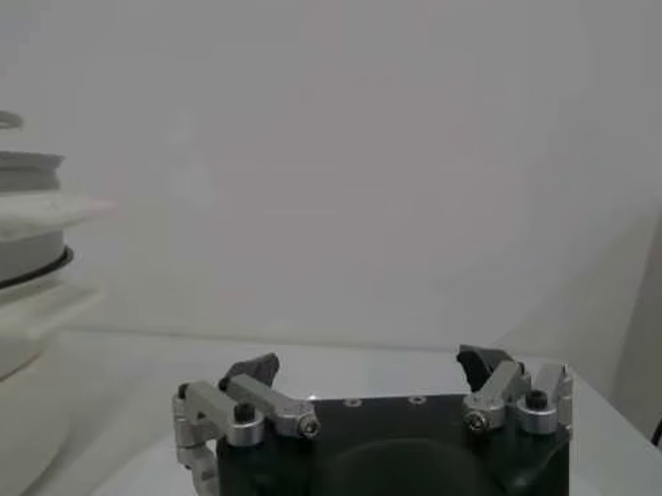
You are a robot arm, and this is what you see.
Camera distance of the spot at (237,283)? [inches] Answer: About 22.6 in.
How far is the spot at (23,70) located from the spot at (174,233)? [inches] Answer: About 10.3 in.
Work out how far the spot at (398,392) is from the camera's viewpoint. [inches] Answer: About 17.9 in.
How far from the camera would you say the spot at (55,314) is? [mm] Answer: About 272 mm.
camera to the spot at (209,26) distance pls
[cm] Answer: About 51.8 cm.
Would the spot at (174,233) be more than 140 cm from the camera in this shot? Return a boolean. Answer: False
